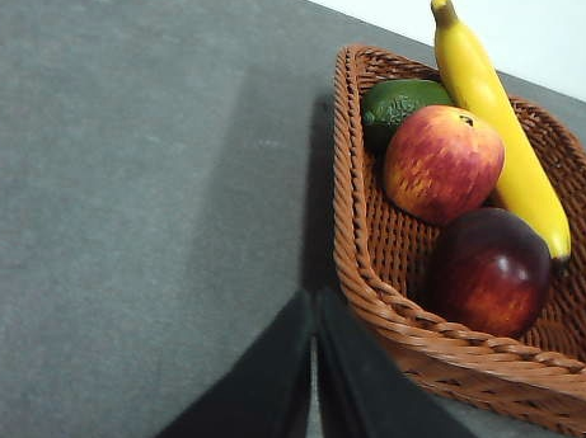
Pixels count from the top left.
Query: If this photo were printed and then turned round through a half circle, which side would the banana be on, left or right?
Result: Left.
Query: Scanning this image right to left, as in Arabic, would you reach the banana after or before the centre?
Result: Before.
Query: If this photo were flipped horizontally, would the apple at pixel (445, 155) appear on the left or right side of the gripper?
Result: Left.
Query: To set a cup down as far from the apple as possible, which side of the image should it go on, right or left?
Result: Left.
